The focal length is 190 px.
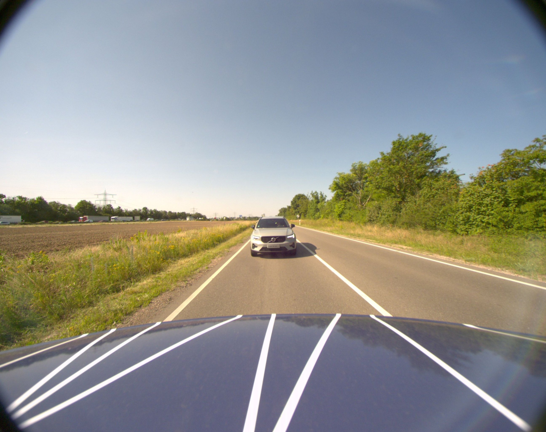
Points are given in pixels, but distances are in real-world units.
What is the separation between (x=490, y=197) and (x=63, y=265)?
16.1 meters

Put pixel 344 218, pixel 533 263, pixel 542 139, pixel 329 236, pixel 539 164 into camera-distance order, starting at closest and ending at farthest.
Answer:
pixel 533 263 → pixel 539 164 → pixel 542 139 → pixel 329 236 → pixel 344 218

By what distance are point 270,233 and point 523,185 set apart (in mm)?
9796

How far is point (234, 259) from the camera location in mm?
8001

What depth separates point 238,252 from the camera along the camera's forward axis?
378 inches

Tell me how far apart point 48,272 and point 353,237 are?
15.8m

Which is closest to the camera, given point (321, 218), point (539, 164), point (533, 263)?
point (533, 263)

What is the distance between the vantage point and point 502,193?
8416mm

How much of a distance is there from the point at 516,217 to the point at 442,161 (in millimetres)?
8760

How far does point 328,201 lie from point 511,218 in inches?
1019

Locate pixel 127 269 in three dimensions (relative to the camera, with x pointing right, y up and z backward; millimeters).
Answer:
(-4293, -1515, -5621)

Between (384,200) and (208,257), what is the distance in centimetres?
1477

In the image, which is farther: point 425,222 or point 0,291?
point 425,222

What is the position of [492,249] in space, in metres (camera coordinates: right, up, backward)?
(8.53, -1.20, -7.49)

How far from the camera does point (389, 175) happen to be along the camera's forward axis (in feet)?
48.4

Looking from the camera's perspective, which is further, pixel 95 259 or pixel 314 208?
pixel 314 208

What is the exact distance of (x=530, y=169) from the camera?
7.87 metres

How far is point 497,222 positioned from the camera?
25.4 feet

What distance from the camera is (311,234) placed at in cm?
1841

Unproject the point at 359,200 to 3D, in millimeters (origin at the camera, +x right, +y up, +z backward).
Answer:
(10078, 2107, -22536)

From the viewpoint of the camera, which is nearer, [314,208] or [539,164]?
[539,164]

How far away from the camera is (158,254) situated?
732cm

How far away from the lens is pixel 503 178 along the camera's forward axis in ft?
27.2
